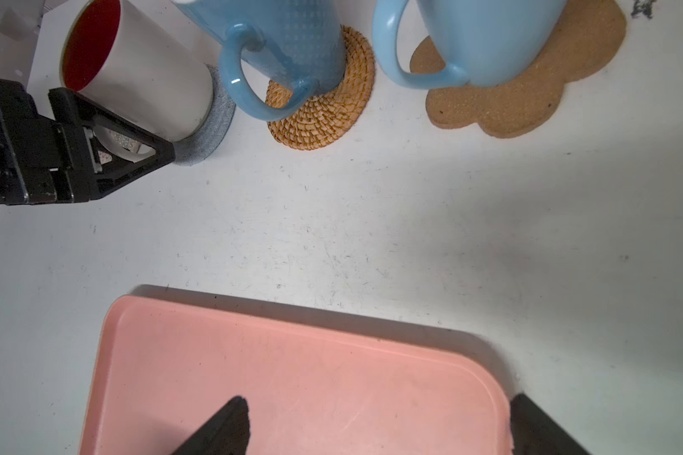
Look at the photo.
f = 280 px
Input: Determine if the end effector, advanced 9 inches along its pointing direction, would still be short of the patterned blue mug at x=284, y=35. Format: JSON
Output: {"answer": false}
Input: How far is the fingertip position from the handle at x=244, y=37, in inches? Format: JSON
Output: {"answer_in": 7.4}
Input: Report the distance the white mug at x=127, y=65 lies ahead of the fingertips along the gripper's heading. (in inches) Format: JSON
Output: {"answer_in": 7.5}
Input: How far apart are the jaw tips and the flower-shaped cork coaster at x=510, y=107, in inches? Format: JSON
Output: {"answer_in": 7.2}
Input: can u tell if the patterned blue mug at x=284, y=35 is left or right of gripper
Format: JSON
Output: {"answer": "left"}
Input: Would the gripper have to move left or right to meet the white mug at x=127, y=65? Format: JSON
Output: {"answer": "left"}
